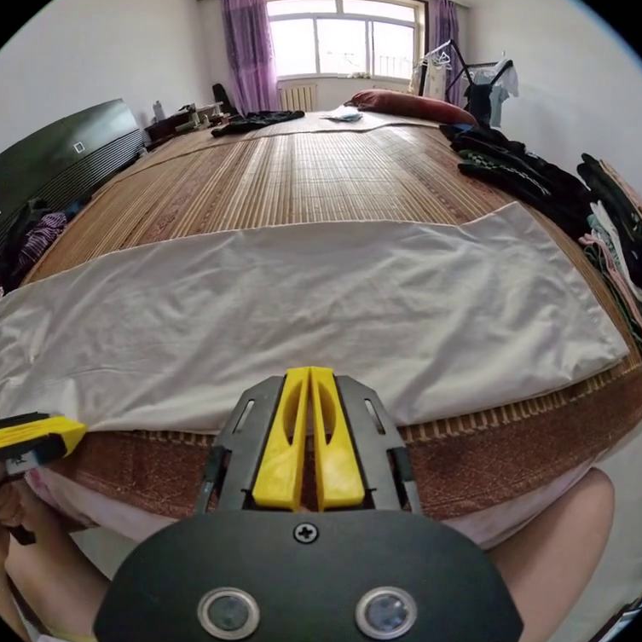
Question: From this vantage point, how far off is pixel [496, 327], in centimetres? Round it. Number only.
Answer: 24

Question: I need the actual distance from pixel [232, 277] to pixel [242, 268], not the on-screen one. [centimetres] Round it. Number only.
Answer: 2

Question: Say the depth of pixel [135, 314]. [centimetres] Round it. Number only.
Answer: 28

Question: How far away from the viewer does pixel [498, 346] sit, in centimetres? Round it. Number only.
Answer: 23

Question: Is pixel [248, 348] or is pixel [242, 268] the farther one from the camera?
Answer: pixel [242, 268]

